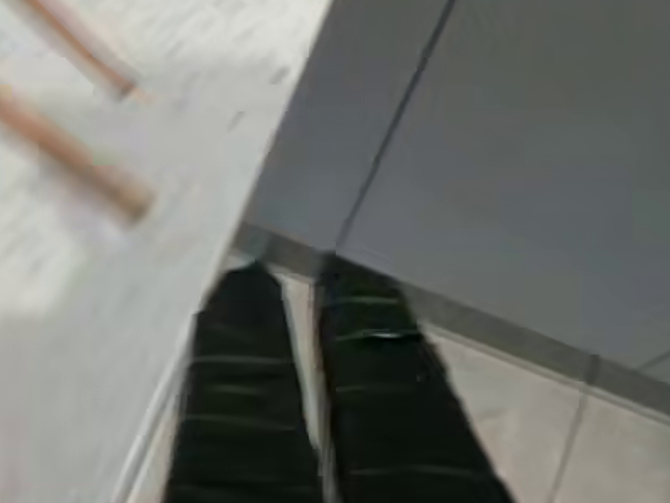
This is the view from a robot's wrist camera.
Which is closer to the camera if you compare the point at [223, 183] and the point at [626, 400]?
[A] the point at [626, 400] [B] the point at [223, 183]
[B] the point at [223, 183]
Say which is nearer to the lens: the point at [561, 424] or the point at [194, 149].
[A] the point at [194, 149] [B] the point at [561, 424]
[A] the point at [194, 149]
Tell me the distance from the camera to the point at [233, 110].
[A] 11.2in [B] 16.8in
[A] 11.2in
